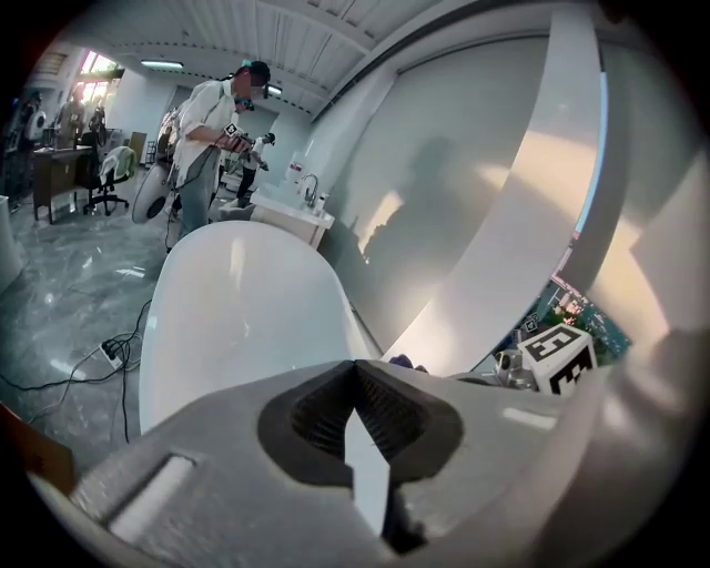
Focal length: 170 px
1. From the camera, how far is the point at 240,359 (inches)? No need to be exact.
27 in
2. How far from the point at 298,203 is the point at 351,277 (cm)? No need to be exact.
67 cm
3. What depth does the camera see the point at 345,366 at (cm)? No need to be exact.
10 cm
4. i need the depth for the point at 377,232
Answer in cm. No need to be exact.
90 cm
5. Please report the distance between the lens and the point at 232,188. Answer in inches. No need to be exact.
122 in
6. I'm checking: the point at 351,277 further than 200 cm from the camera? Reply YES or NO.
NO
